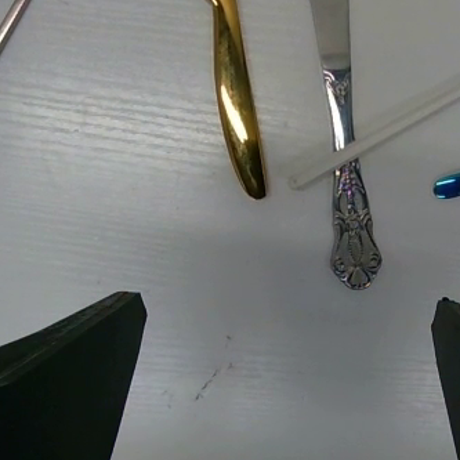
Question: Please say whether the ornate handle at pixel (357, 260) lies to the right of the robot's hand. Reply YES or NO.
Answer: YES

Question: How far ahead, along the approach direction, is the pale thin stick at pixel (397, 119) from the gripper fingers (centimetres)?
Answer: 14.2

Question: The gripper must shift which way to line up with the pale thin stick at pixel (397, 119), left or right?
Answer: right

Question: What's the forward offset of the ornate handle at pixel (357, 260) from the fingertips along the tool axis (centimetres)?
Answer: 9.3

